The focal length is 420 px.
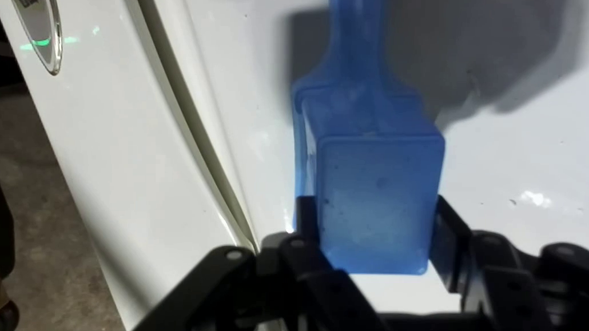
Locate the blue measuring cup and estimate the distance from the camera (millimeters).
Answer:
(378, 191), 146 millimeters

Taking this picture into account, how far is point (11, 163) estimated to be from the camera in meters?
1.086

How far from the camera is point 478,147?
230 mm

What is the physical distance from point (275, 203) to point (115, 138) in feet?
0.365

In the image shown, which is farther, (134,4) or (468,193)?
(468,193)

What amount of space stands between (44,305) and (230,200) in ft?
4.011

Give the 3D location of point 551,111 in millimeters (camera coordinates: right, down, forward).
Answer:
(140, -30, 230)

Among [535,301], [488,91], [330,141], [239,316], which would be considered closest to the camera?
[535,301]

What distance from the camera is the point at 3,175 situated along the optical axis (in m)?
1.093

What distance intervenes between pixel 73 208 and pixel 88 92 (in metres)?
0.989

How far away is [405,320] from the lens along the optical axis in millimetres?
95

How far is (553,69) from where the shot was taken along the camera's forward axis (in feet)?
0.739

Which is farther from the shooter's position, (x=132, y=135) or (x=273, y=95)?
(x=132, y=135)

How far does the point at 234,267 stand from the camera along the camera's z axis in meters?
0.111

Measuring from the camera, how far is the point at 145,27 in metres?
0.206

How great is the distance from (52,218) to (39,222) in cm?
3.7

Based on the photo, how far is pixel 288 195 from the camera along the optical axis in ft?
0.741

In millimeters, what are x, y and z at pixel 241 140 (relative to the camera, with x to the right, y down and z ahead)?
(-27, -13, 218)
